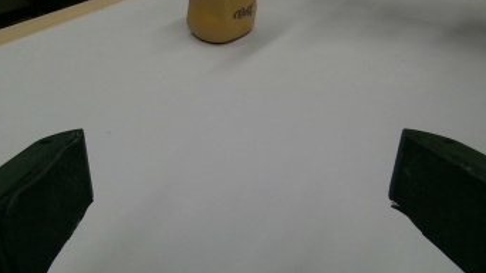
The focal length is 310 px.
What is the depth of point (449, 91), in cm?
29.6
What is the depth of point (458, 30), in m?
0.395
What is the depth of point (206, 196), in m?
0.206
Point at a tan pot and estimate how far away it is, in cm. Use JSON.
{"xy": [223, 6], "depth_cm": 33.1}
